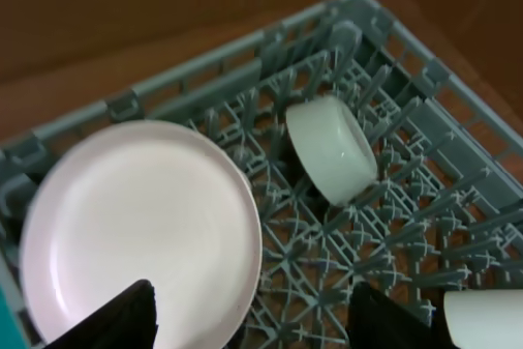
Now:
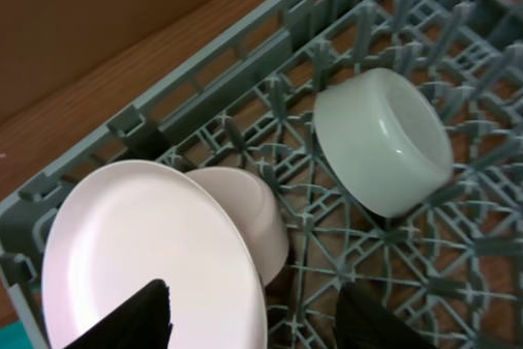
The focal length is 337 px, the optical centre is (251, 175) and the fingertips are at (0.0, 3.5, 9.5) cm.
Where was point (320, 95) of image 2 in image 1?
[290, 108]
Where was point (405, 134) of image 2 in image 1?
[354, 140]
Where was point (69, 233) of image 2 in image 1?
[61, 191]
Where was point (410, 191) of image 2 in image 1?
[353, 183]
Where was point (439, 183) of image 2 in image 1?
[371, 181]
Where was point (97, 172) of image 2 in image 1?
[111, 132]
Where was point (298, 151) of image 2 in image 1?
[258, 157]
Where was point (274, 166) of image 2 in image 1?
[244, 164]
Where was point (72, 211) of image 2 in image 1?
[70, 169]
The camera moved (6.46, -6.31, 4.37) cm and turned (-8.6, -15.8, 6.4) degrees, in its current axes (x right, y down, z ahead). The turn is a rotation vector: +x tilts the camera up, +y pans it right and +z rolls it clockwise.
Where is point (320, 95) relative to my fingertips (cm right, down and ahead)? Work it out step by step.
In image 1: (290, 108)
Lens distortion: small
Without the rotation = (290, 108) rotated by (8.6, 15.8, -6.4) degrees = (382, 36)
Disparity in x = 382 - 320 = 62 px
Pixels from centre = 382 - 251 = 131 px
Depth = (focal length * move right - pixels from centre * move ahead) / disparity = (337 * 6.46 - 131 * 4.37) / 62 = (2177.02 - 572.47) / 62 = 1604.55 / 62 = 25.9 cm
Right of the camera = (x - centre x) * depth / focal length = (320 - 251) * 25.9 / 337 = 5.3 cm
Down from the camera = (y - centre y) * depth / focal length = (95 - 175) * 25.9 / 337 = -6.1 cm
From the fingertips = (right, down, depth) - fingertips = (5.3, -6.1, 25.9) - (0.0, 3.5, 9.5) = (5.3, -9.6, 16.4) cm
Between the fingers? no
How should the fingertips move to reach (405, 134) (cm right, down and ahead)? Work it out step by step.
In image 1: (354, 140)
Lens distortion: small
Without the rotation = (354, 140) rotated by (8.6, 15.8, -6.4) degrees = (465, 60)
Disparity in y = 60 - 134 = -74 px
Pixels from centre = 60 - 175 = -115 px
Depth = (focal length * move down - pixels from centre * move ahead) / disparity = (337 * (-6.31) - (-115) * 4.37) / (-74) = (-2126.47 - (-502.55)) / (-74) = -1623.92 / (-74) = 21.9 cm
Right of the camera = (x - centre x) * depth / focal length = (405 - 251) * 21.9 / 337 = 10.0 cm
Down from the camera = (y - centre y) * depth / focal length = (134 - 175) * 21.9 / 337 = -2.7 cm
From the fingertips = (right, down, depth) - fingertips = (10.0, -2.7, 21.9) - (0.0, 3.5, 9.5) = (10.0, -6.2, 12.4) cm
Between the fingers? no
